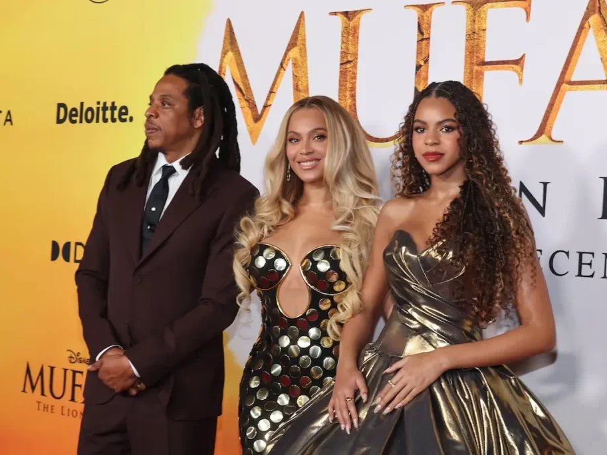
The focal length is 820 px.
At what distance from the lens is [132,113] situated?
428 cm

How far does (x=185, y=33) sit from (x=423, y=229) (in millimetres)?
1902

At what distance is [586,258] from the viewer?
123 inches

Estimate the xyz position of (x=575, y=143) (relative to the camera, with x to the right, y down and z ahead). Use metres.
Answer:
(1.05, -0.32, 3.14)

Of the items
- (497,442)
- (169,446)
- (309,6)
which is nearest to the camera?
(497,442)

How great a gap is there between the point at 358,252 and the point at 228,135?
87cm

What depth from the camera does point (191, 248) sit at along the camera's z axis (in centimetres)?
321

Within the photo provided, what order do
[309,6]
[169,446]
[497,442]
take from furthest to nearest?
[309,6] > [169,446] > [497,442]

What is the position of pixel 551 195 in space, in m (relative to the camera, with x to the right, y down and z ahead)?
(0.97, -0.12, 3.18)

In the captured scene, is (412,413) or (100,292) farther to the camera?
(100,292)

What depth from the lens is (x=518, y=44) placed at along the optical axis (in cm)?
323

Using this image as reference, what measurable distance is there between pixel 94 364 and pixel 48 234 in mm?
1585

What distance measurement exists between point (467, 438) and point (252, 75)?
2107 millimetres

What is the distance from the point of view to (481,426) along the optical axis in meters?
2.52

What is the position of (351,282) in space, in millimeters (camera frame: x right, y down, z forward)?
(179, 206, 3049)

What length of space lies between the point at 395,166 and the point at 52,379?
2430 millimetres

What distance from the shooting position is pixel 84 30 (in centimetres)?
443

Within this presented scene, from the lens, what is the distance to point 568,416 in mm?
3147

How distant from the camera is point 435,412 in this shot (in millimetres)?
2532

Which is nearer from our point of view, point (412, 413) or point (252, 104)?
point (412, 413)

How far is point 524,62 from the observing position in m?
3.23

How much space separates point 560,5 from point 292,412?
1877 millimetres
